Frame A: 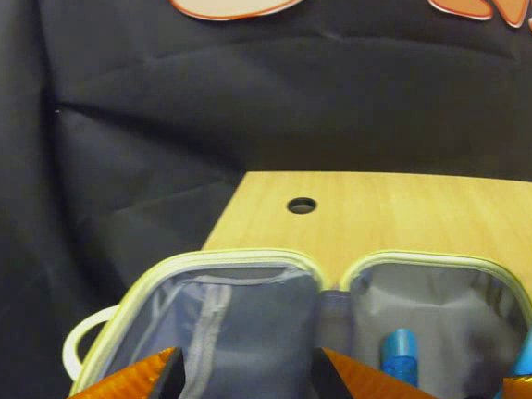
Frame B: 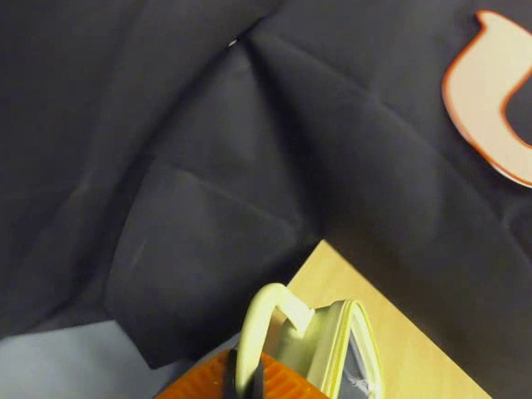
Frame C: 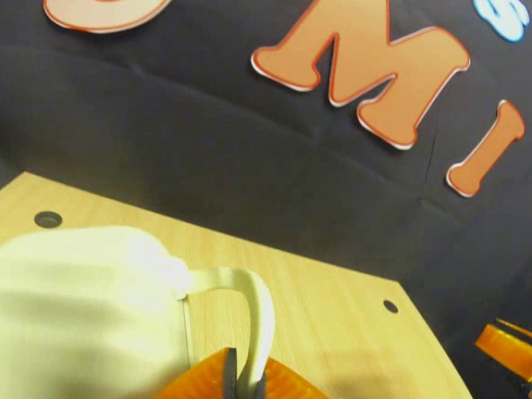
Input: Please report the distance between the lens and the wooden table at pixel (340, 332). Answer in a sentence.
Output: In this image, the depth of the wooden table at pixel (340, 332) is roughly 548 mm.
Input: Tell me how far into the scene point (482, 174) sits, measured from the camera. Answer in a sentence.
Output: Relative to the camera, point (482, 174) sits at a depth of 645 mm.
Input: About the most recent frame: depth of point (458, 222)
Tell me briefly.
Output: The distance between the lens and point (458, 222) is 738 mm.
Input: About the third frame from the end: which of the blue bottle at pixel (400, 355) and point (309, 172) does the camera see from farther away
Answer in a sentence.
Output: Of the blue bottle at pixel (400, 355) and point (309, 172), the more distant from the viewpoint is point (309, 172).
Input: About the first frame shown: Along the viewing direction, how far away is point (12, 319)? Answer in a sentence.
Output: Relative to the camera, point (12, 319) sits at a depth of 419 mm.
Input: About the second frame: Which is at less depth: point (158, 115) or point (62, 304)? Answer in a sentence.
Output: Measured from the camera, the closer of point (158, 115) and point (62, 304) is point (158, 115).
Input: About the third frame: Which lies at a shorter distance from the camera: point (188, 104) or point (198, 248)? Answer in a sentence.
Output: Checking point (188, 104) against point (198, 248), the one with less depth is point (188, 104).
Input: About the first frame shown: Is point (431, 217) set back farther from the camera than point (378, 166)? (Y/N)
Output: N
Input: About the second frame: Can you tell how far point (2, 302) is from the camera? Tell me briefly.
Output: Point (2, 302) has a depth from the camera of 426 mm.
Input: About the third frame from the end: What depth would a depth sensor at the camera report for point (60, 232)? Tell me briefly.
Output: The distance from the camera to point (60, 232) is 589 mm.
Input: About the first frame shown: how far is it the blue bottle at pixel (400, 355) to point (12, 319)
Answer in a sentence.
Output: Point (12, 319) lies at a distance from the blue bottle at pixel (400, 355) of about 729 mm.
